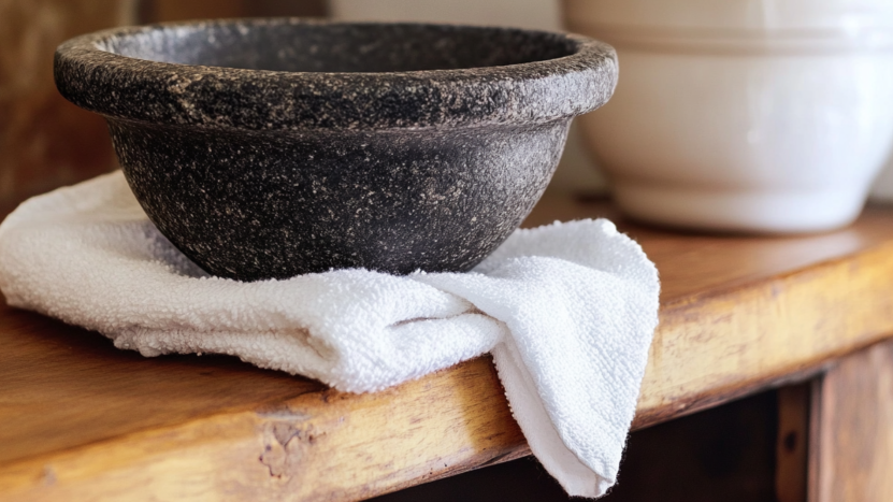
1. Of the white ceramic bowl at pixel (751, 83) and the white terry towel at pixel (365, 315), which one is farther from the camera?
Between the white terry towel at pixel (365, 315) and the white ceramic bowl at pixel (751, 83), the object deeper in the scene is the white ceramic bowl.
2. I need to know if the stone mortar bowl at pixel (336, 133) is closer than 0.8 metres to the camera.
yes
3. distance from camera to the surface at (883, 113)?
From the viewpoint of this photo, the surface at (883, 113) is 0.842 metres away.
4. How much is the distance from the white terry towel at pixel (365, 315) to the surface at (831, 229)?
The Euclidean distance from the white terry towel at pixel (365, 315) to the surface at (831, 229) measures 0.388 metres.
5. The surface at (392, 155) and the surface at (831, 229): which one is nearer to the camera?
Of the surface at (392, 155) and the surface at (831, 229), the camera is closer to the surface at (392, 155).
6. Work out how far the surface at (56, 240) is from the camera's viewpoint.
The camera depth at the surface at (56, 240) is 0.663 metres.
